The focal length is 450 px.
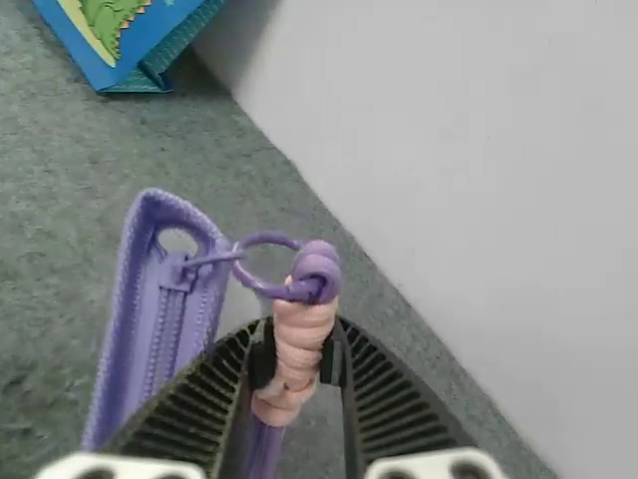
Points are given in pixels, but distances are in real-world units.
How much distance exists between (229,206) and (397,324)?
0.669 ft

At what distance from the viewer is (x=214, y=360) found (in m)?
0.106

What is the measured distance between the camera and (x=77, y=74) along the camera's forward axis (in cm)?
43.2

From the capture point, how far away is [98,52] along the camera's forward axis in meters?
0.427

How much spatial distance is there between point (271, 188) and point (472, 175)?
8.00 inches

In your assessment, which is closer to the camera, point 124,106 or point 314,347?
point 314,347

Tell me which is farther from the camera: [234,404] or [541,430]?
[541,430]

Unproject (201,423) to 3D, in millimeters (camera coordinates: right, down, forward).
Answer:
(-25, 36, 88)

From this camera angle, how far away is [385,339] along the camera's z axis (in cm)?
43.5

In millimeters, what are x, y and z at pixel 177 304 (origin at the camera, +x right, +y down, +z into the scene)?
(-50, 21, 149)

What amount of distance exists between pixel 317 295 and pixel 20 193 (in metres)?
0.330

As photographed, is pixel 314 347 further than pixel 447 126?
No

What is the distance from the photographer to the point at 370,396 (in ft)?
0.311

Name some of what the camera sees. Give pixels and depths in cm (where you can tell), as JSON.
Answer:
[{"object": "white wall", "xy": [478, 150], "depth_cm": 38.2}, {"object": "blue box", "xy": [125, 30], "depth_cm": 42.1}, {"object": "ring", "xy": [261, 264]}]

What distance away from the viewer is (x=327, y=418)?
359mm

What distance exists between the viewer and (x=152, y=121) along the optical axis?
446mm

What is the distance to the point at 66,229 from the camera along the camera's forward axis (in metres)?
0.340

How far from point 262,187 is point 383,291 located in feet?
0.549
